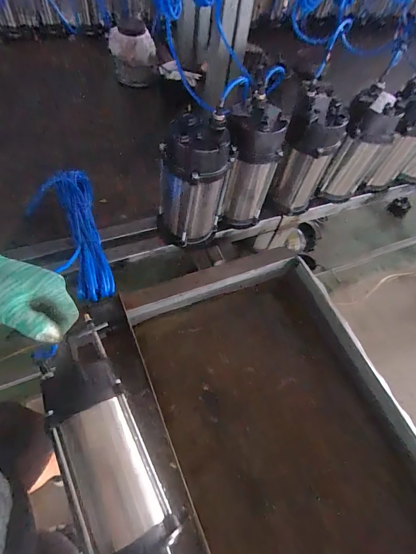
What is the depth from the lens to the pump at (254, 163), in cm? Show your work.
Opposite edges: (260, 96), (235, 228)
True size across the line of sight ≈ 29.7 cm
Size in the image = √((260 - 235)² + (228 - 96)²) = 134 px
Focal length ≈ 310 px
Depth = focal length · true size / size in the image = 310 · 29.7 / 134 = 68.7 cm
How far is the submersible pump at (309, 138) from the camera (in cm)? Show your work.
Opposite edges: (331, 86), (288, 215)
True size across the line of sight ≈ 32.0 cm
Size in the image = √((331 - 288)² + (215 - 86)²) = 136 px
Depth = focal length · true size / size in the image = 310 · 32.0 / 136 = 72.9 cm
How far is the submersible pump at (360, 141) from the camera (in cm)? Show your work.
Opposite edges: (383, 82), (337, 201)
True size across the line of sight ≈ 32.1 cm
Size in the image = √((383 - 337)² + (201 - 82)²) = 128 px
Depth = focal length · true size / size in the image = 310 · 32.1 / 128 = 77.7 cm
